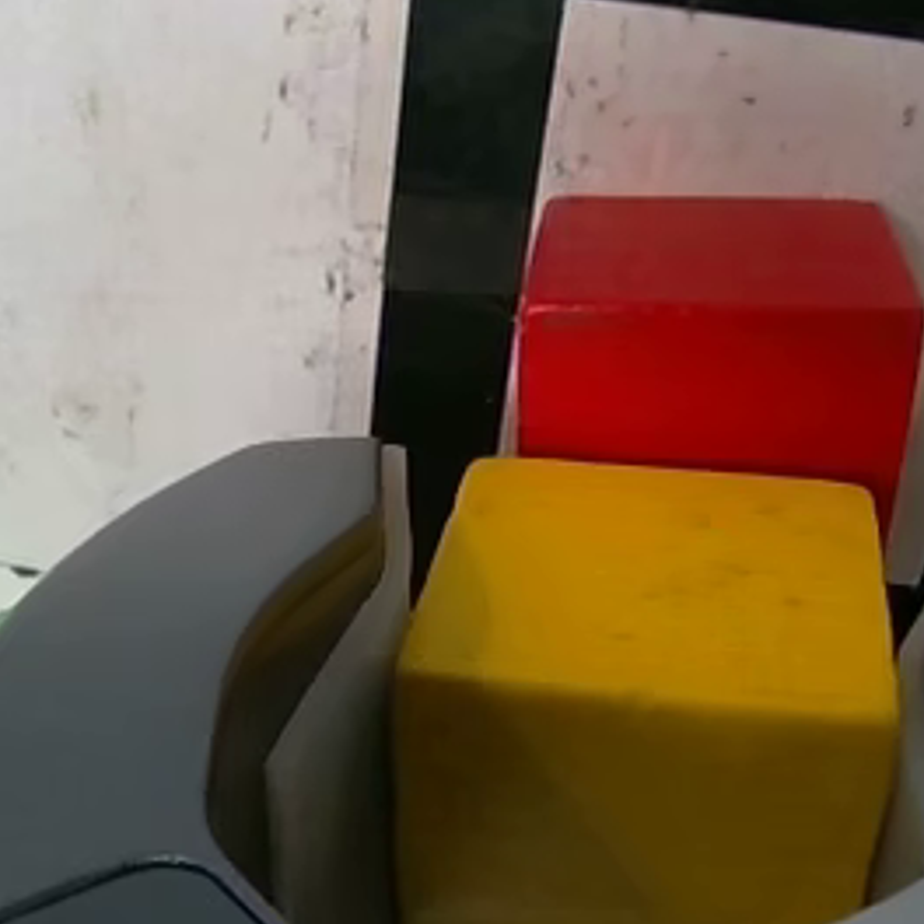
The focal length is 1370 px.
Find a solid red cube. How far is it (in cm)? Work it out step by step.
Pixel: (722, 355)
Endpoints: (521, 295), (920, 373)
Apparent size = sqrt((920 - 521)^2 + (373 - 295)^2) = 407 px
True size: about 4.0 cm
Depth = focal length * true size / apparent size = 1370 * 4.0 / 407 = 13.5 cm
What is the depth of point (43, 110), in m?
0.17
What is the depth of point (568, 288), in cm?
14.2
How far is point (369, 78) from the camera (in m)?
0.17
